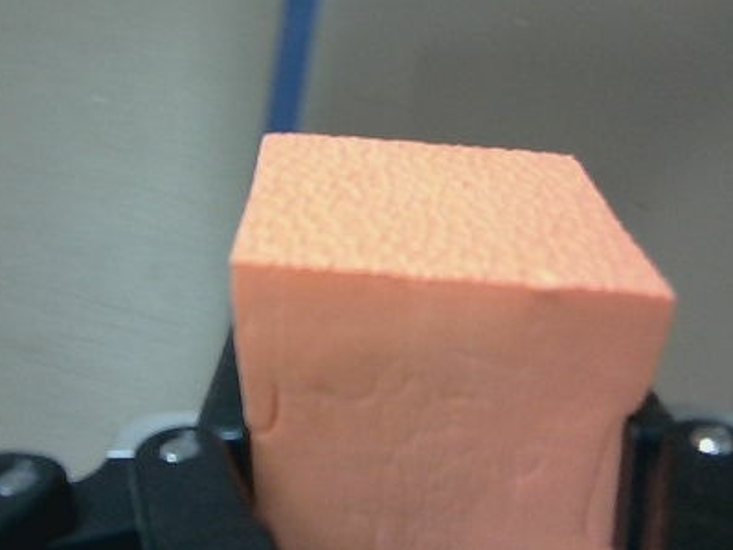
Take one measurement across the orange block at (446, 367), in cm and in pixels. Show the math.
Actual size ~ 5.6 cm
Opposite edges: (239, 367), (654, 367)
Size in pixels = 654 - 239 = 415 px
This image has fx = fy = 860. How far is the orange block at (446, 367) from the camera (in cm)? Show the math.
Distance from the camera = focal length * actual size / size in pixels = 860 * 5.6 / 415 = 11.6 cm
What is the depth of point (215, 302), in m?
0.255
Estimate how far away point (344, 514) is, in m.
0.122
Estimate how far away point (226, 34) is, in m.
0.237
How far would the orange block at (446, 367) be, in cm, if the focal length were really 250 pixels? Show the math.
Distance from the camera = focal length * actual size / size in pixels = 250 * 5.6 / 415 = 3.4 cm
